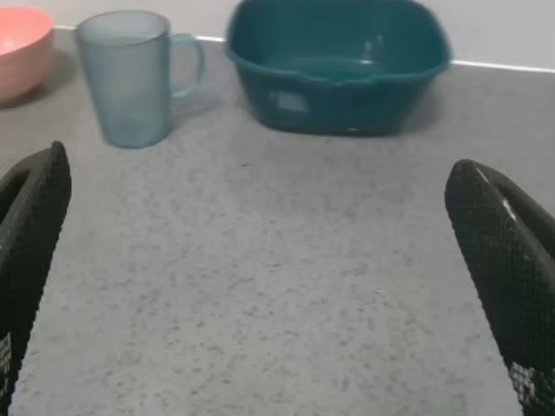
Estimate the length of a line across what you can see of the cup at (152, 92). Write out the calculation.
Actual span ≈ 12.4 cm
Endpoints: (128, 11), (165, 136)
Apparent span = √((165 − 128)² + (136 − 11)²) = 130 px
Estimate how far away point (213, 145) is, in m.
0.506
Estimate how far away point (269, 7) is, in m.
0.591
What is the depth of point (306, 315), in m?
0.348
